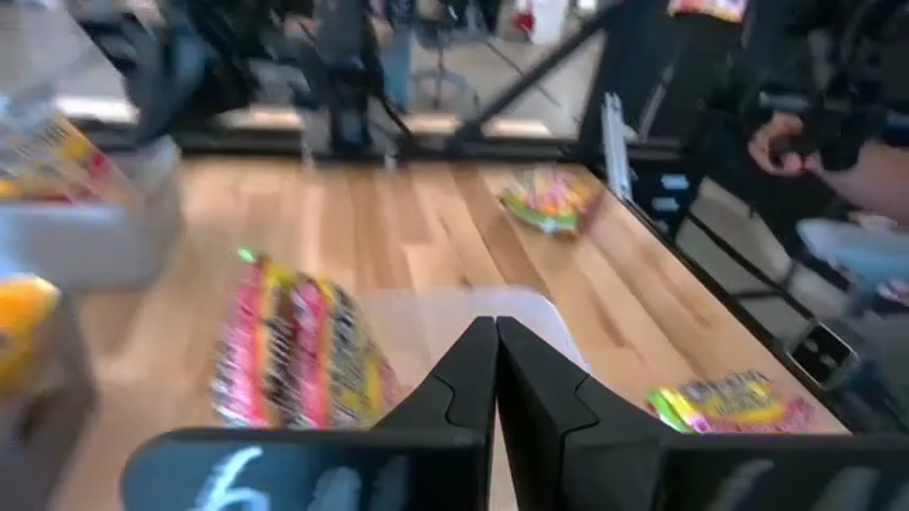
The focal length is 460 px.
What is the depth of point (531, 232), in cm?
54.4
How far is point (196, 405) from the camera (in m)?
0.304
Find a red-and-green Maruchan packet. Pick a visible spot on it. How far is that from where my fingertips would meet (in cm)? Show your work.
Where the fingertips would meet: at (500, 339), depth ≈ 11.0 cm
Red-and-green Maruchan packet: at (291, 348), depth ≈ 22.2 cm
Forward = object depth − fingertip depth = 22.2 − 11.0 = 11.2 cm
Right of the fingertips ≈ -9.0 cm
Down from the fingertips ≈ 2.4 cm
Distance = √(forward² + right² + down²) = √(11.2² + (-9.0)² + 2.4²) = 14.6 cm
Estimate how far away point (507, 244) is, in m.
0.515
